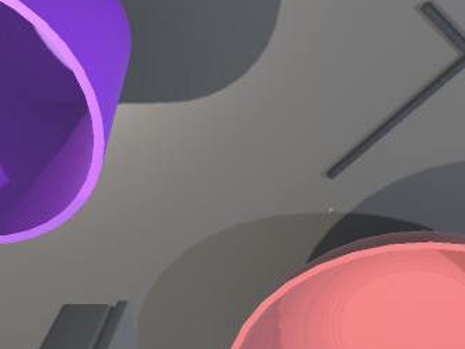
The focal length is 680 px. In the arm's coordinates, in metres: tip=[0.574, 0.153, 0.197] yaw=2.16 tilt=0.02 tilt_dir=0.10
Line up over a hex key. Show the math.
Hex key: pixel (422, 96)
Spot straight below the gripper: (349, 34)
Offset right in the picture ≈ 0.028 m
Offset up in the picture ≈ -0.025 m
Picture right, in the arm's axes = (cos(yaw), sin(yaw)) = (cos(2.16), sin(2.16)) = (-0.556, 0.831)
Picture up, in the arm's axes = (-sin(yaw), cos(yaw)) = (-0.831, -0.556)
Move = offset right × picture right + offset up × picture up = 0.028 × (-0.556, 0.831) + (-0.025) × (-0.831, -0.556) = (0.005, 0.037) m
New position = tip + move = (0.574, 0.153) + (0.005, 0.037) = (0.579, 0.190) m
Distance to move = √(0.005² + 0.037²) = 0.037 m
Lined up already (within 0.02 m)? 0.037 ≥ 0.02, so no
